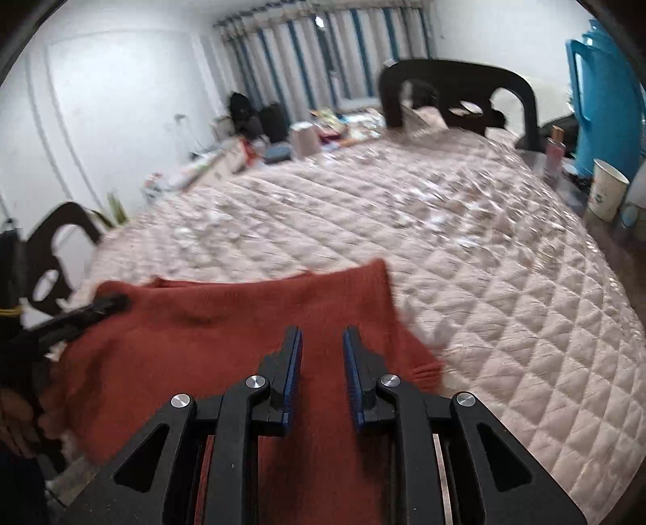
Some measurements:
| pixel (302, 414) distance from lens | 0.11m |
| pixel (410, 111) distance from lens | 2.28m |
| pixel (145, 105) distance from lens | 1.42m |
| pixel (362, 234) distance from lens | 0.24m |
